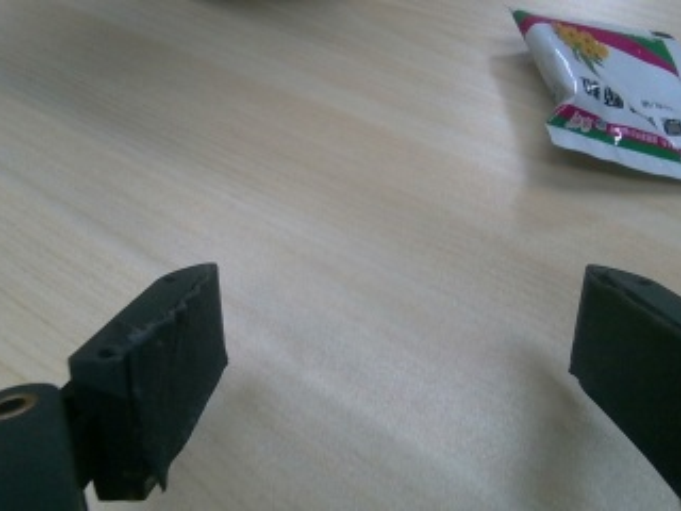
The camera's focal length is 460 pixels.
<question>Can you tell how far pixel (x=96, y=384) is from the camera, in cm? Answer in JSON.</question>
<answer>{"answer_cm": 6.2}</answer>
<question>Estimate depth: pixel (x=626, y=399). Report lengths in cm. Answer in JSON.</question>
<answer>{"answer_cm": 7.6}</answer>
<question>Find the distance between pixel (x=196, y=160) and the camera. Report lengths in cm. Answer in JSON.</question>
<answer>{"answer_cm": 14.7}</answer>
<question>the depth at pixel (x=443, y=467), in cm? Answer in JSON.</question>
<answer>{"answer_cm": 9.7}</answer>
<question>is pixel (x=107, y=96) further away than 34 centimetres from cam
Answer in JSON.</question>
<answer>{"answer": false}</answer>
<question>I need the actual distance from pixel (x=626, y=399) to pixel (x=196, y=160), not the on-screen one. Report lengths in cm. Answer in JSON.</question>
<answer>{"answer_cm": 13.0}</answer>
